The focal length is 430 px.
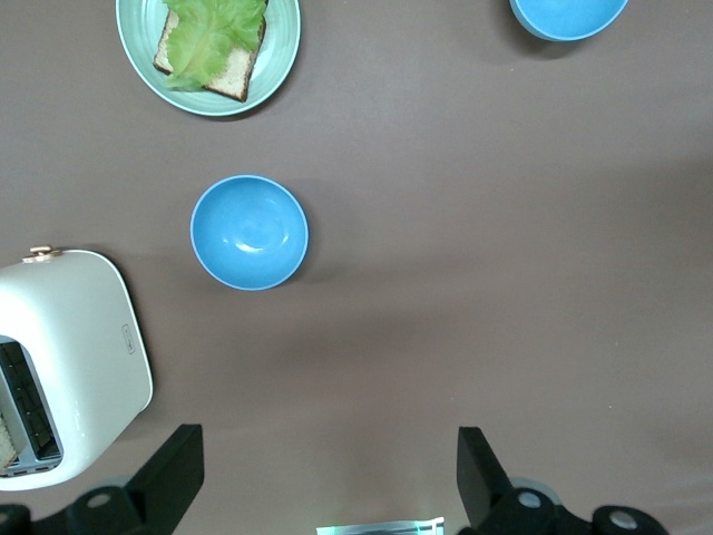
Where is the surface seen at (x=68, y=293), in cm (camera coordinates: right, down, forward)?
(-30.2, 2.2, 44.3)

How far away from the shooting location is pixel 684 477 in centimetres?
65.8

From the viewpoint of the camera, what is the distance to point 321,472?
0.633 metres

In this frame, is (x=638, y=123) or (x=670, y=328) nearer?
(x=638, y=123)

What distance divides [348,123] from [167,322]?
1.149 feet

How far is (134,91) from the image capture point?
1.663ft

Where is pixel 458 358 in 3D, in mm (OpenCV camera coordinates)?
(137, 119, 599)

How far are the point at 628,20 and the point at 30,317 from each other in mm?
717

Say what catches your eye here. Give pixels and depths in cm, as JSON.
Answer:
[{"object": "white toaster", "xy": [67, 369], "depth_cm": 41.5}]

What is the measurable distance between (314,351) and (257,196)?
0.720ft

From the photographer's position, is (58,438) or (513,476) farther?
(513,476)

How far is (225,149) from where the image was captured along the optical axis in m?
0.526

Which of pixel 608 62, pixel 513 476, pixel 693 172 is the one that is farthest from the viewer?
pixel 513 476

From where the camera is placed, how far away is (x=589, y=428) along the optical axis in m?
0.632

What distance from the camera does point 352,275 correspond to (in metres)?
0.567

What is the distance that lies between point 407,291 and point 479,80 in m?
0.275

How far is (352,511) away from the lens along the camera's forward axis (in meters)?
0.651

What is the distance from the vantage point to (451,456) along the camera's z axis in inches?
24.99
